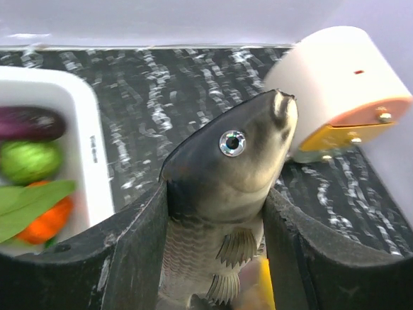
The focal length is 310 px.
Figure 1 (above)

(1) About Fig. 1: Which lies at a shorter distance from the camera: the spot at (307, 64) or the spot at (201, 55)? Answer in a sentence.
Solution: Of the spot at (201, 55) and the spot at (307, 64), the one nearer the lens is the spot at (307, 64).
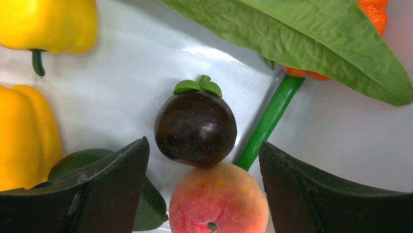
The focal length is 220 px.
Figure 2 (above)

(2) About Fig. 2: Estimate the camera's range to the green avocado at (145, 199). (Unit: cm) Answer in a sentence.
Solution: In camera coordinates, the green avocado at (145, 199) has a depth of 17.8cm.
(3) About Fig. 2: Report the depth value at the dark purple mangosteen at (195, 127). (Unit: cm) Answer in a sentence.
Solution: Seen from the camera, the dark purple mangosteen at (195, 127) lies at a depth of 15.2cm.
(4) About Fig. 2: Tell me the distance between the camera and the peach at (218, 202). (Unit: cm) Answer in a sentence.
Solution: The image puts the peach at (218, 202) at a depth of 15.4cm.
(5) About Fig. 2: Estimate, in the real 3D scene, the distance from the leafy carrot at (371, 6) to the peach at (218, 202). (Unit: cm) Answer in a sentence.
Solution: A string stretched from the leafy carrot at (371, 6) to the peach at (218, 202) would measure 15.7cm.
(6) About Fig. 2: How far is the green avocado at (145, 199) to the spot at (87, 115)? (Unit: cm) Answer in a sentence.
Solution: The distance of the green avocado at (145, 199) from the spot at (87, 115) is about 9.1cm.
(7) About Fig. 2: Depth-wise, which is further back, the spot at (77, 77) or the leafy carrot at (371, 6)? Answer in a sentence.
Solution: Depth comparison of the spot at (77, 77) and the leafy carrot at (371, 6): the farther is the spot at (77, 77).
